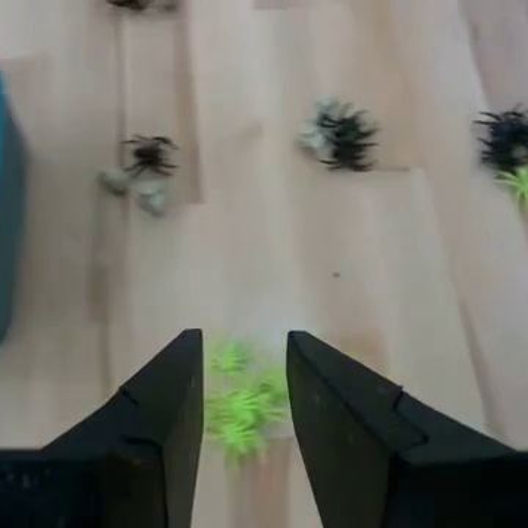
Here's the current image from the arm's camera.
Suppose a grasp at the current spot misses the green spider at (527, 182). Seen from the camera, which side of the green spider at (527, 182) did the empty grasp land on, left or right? Left.
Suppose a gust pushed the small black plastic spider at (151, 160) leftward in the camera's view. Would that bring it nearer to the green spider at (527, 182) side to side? No.
